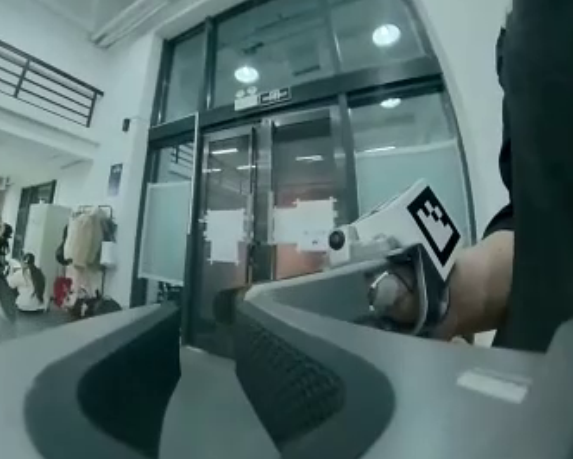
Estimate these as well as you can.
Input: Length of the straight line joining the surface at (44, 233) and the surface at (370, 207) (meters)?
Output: Approximately 4.18 meters
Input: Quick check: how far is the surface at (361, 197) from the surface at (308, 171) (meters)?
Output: Approximately 0.51 meters
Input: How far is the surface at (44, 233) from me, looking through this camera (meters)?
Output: Approximately 2.76 meters
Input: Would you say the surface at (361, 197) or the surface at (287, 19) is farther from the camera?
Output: The surface at (287, 19)
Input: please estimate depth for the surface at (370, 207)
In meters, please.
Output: Approximately 2.16 meters
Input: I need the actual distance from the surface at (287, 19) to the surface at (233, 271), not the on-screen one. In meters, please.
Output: Approximately 3.01 meters
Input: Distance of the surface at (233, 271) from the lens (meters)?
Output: Approximately 2.54 meters
